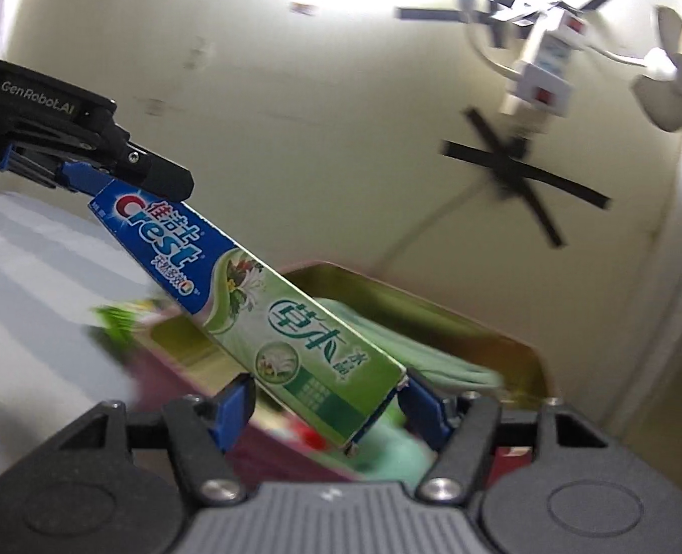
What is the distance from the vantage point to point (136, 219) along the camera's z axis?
0.550 feet

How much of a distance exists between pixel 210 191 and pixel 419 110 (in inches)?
11.54

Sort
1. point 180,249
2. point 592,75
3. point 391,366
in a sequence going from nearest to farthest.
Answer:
point 391,366 → point 180,249 → point 592,75

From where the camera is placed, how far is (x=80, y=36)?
433 mm

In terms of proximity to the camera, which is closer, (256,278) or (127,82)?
(256,278)

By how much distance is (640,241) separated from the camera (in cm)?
38.7

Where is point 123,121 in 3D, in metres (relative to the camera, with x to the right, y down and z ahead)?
(-0.334, -0.246, 0.472)

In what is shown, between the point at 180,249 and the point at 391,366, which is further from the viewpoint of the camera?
the point at 180,249

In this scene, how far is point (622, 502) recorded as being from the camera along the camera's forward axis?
0.04m

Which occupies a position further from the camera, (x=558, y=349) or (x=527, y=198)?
(x=558, y=349)

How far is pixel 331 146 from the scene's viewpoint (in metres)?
0.44

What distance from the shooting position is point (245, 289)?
14.7 centimetres

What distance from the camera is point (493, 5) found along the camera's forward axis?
1.117 feet

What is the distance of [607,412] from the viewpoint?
0.42 meters

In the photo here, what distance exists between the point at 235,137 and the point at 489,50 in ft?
1.11

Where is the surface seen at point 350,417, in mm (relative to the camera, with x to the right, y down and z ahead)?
(4, 49, 125)

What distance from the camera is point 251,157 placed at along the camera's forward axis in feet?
1.51

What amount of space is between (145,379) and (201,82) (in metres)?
0.41

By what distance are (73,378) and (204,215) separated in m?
0.31

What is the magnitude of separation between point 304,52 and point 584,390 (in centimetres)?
61.0

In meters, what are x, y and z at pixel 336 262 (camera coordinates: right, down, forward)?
(-0.006, -0.019, 0.480)

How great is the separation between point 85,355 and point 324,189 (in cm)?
32.8

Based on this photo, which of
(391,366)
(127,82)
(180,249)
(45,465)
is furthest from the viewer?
(127,82)
